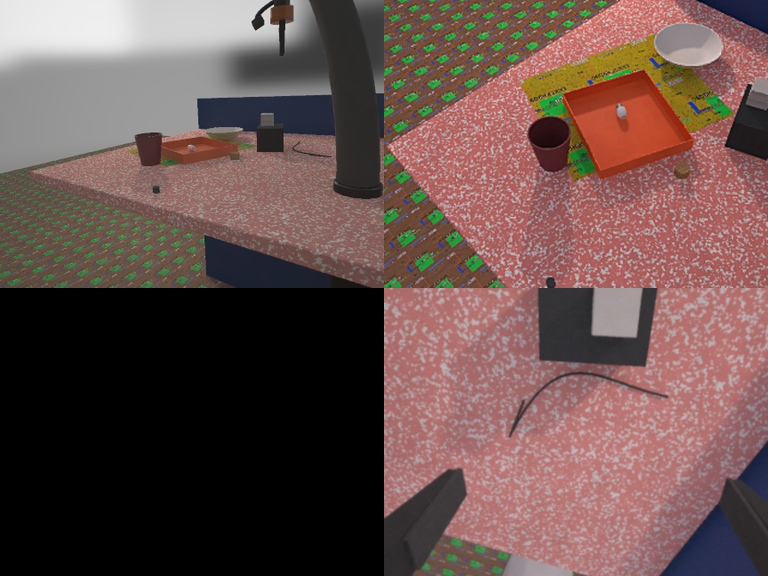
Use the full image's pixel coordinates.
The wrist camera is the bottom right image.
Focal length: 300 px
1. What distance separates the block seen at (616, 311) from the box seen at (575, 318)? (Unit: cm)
They're about 5.8 centimeters apart.
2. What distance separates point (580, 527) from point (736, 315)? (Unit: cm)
They're about 41.6 centimeters apart.
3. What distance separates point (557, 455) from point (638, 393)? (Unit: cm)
They're about 16.1 centimeters apart.
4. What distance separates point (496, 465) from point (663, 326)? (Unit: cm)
They're about 32.8 centimeters apart.
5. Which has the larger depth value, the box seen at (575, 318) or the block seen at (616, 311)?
The box lies farther out.
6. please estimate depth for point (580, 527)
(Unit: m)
0.545 meters.
